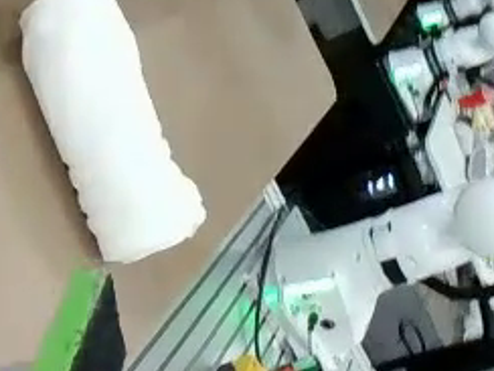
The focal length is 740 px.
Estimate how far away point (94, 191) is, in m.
0.504
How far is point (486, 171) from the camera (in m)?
2.592
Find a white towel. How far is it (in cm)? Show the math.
Pixel: (108, 120)
Opposite edges: (54, 143), (153, 101)
Size in the image = sqrt((153 - 54)^2 + (143 - 101)^2) = 108 px
Physical size ≈ 7.9 cm
Distance from the camera = focal length * physical size / size in the image = 740 * 7.9 / 108 = 54.1 cm
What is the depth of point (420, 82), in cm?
218.2
